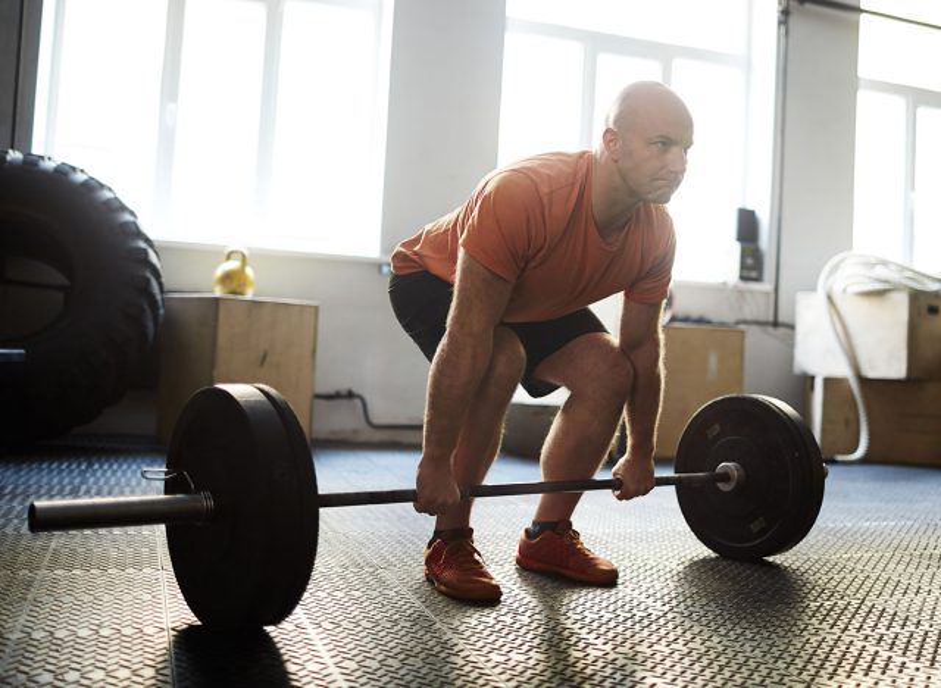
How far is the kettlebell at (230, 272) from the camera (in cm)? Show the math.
Endpoints: (233, 248), (233, 295)
True span ≈ 19.5 cm
Apparent span = 295 - 248 = 47 px
Focal length ≈ 820 px
Distance = focal length * true span / apparent span = 820 * 19.5 / 47 = 340.2 cm
